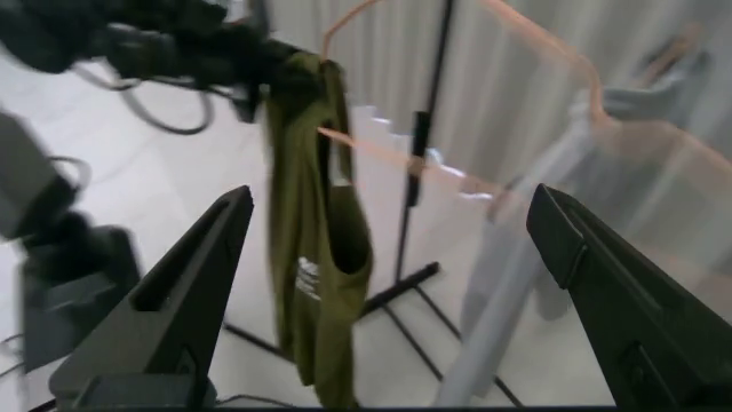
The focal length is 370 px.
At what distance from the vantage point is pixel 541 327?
1.266 meters

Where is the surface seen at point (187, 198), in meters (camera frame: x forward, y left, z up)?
(1.663, 0.799, 0.029)

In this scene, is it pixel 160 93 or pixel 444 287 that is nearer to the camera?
pixel 444 287

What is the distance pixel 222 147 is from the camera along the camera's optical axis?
1952 mm

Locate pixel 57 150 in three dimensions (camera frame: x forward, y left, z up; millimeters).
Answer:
(1860, 1562, 277)

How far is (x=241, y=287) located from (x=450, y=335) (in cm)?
75.8

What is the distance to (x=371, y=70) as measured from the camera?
2000 mm

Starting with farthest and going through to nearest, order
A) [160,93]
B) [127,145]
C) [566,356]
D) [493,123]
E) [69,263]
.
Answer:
[160,93], [127,145], [493,123], [566,356], [69,263]

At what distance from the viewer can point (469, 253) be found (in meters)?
1.495

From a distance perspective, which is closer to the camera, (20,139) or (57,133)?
(20,139)

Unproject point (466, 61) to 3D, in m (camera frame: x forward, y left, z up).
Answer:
(1.458, -0.405, 0.569)

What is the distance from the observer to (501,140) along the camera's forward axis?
148.3cm

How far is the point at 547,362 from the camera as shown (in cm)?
119.0

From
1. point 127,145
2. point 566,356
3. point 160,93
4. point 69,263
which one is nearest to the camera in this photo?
point 69,263

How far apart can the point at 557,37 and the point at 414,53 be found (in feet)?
2.222

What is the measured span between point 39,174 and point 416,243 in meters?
1.267

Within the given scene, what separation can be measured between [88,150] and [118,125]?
243 millimetres

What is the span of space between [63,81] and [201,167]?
139.2 cm

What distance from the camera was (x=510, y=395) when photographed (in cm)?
110.5

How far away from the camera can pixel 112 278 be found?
0.543 m

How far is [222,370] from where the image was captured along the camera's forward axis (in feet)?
3.736

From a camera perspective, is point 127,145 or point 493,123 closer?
point 493,123

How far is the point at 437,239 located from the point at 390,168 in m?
0.488
